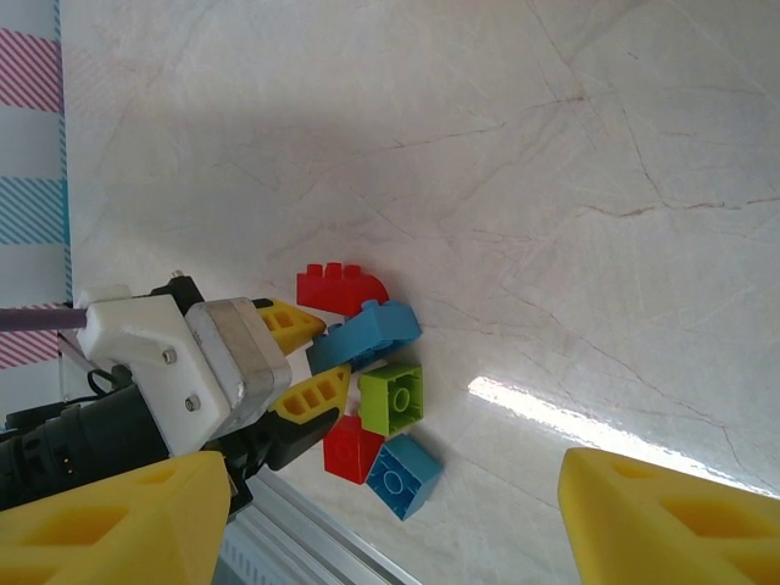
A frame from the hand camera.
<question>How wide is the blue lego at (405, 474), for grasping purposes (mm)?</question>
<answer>37 mm.</answer>
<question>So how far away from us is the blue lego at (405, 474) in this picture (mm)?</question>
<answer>263 mm.</answer>
